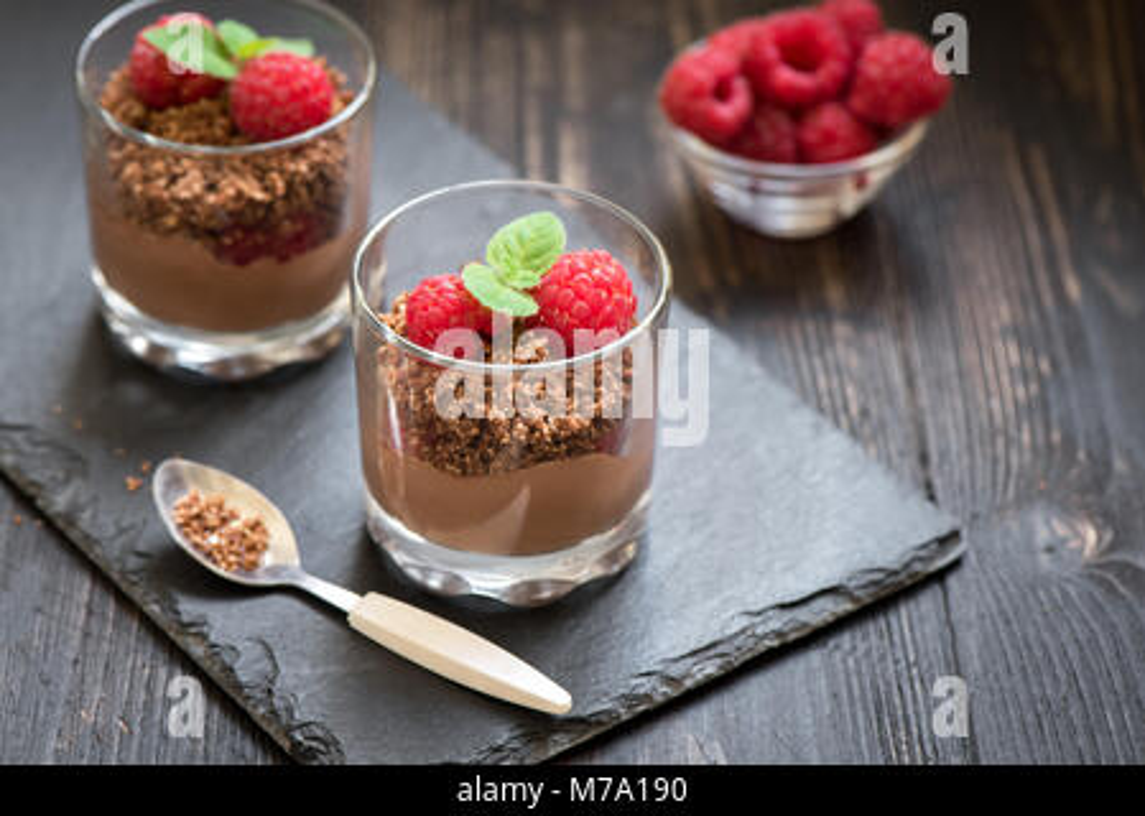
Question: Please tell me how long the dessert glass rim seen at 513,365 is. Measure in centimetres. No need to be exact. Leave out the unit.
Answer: 7

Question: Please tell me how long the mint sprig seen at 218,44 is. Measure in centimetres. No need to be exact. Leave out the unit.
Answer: 4

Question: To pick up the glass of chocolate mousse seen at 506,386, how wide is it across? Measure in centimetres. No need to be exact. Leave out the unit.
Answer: 7

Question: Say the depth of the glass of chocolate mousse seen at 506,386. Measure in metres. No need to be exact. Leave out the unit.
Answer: 0.55

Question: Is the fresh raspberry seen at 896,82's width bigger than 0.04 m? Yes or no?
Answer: no

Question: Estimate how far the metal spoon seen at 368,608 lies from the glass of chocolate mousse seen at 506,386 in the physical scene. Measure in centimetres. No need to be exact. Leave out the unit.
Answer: 7

